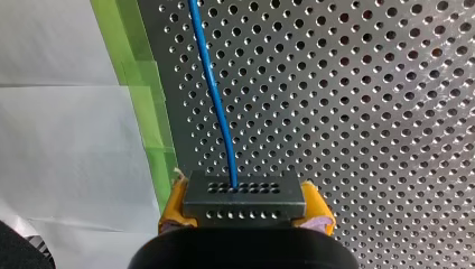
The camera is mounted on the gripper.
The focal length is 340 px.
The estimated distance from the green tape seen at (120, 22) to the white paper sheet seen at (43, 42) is 10 centimetres.
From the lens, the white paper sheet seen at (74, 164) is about 48 centimetres away.
